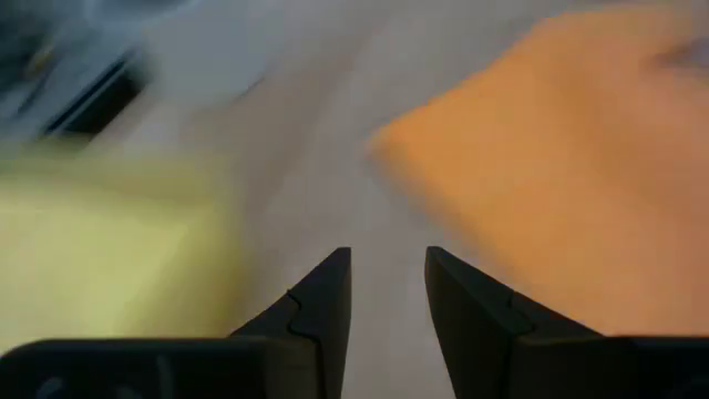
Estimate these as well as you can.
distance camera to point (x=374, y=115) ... 24.0 cm
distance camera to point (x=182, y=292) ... 16.9 cm
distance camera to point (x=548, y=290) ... 16.9 cm
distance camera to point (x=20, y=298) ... 18.1 cm
